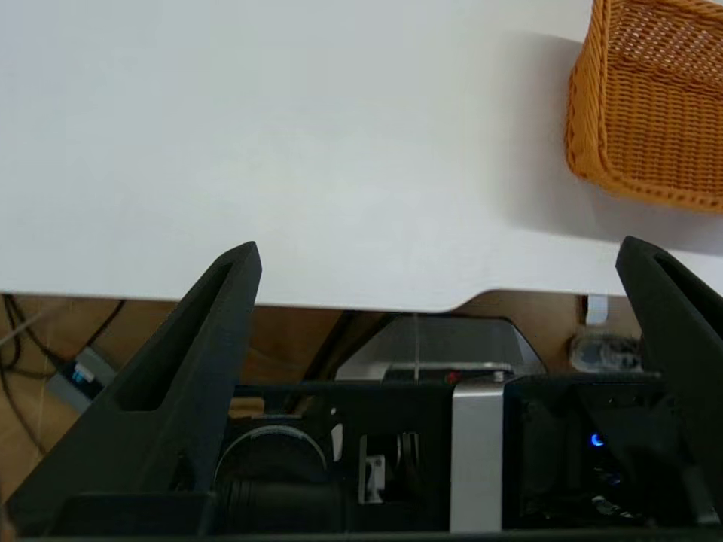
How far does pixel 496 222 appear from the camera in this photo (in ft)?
1.449

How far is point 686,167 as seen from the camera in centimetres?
48.1

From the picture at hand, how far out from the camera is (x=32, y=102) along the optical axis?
1.241ft

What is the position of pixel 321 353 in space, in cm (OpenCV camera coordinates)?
(-8.2, 18.0, 106.7)

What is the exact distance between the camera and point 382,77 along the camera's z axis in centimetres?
42.9

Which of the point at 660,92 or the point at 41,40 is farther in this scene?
the point at 660,92

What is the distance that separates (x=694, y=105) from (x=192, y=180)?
0.509 meters

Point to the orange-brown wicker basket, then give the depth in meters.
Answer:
(708, 120), 0.488 meters

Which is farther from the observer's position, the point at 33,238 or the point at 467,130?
the point at 467,130

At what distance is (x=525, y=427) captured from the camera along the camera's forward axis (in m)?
0.456

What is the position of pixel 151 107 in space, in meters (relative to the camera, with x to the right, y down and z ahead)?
(-0.160, -0.126, 0.393)

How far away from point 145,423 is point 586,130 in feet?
1.291

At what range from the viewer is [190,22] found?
40.2 centimetres

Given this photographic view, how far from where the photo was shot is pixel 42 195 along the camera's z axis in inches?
14.76

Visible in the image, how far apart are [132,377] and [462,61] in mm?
440

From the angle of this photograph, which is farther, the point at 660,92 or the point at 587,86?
the point at 660,92

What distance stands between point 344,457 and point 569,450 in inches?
8.80

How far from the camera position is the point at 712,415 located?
0.264 feet
